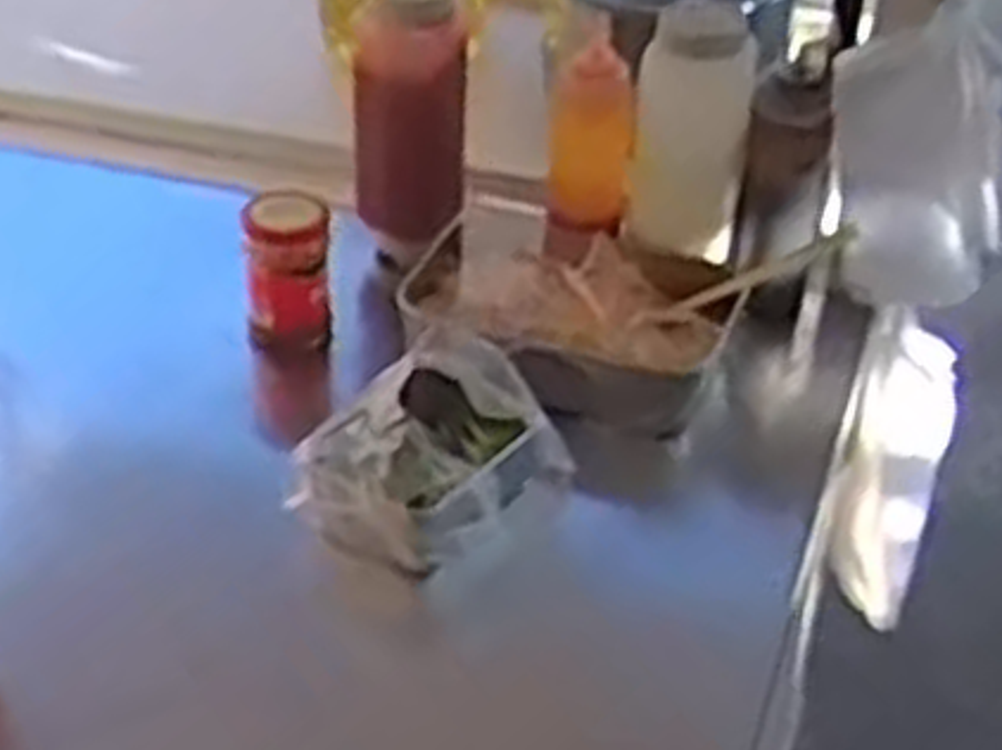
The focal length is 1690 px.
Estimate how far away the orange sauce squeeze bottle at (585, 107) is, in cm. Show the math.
Edge pixels: (597, 16), (585, 232)
Physical size ≈ 15.5 cm
Apparent size = sqrt((597 - 585)^2 + (232 - 16)^2) = 216 px
Distance from the camera = focal length * physical size / apparent size = 1690 * 15.5 / 216 = 121.3 cm
